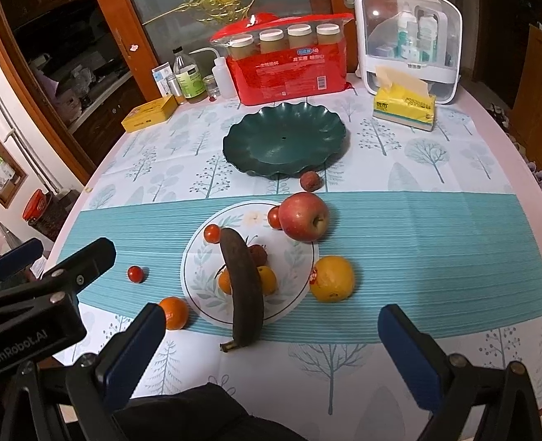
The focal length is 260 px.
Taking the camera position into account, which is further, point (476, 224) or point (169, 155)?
point (169, 155)

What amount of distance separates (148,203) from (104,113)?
1410mm

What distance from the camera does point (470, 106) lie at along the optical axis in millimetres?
474

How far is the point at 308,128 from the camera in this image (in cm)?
49.2

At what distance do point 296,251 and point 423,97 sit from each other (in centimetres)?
42.9

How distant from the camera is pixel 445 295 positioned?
25.3cm

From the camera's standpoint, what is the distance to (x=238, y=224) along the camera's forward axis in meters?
0.389

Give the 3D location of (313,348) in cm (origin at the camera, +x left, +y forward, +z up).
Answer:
(-4.8, 25.9, -14.6)

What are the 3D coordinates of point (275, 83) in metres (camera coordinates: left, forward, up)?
(-0.011, 0.557, 0.336)

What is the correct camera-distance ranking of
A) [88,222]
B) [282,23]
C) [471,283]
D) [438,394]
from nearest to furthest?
[438,394], [471,283], [282,23], [88,222]

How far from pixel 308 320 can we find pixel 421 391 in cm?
22.5

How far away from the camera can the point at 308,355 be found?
25.5cm

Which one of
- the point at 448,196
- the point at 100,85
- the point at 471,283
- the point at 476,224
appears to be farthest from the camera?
the point at 100,85

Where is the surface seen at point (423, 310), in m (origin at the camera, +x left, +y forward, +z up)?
(-0.186, 0.252, -0.107)

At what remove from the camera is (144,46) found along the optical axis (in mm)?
631

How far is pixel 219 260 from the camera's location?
1.170 feet

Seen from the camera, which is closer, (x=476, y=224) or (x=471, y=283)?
(x=471, y=283)

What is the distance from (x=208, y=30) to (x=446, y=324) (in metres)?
0.921

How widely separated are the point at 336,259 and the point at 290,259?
3.11 inches

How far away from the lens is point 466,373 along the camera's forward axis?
0.055m

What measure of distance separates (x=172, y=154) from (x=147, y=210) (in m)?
0.171

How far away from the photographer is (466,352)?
0.203 meters

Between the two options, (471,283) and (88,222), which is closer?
(471,283)
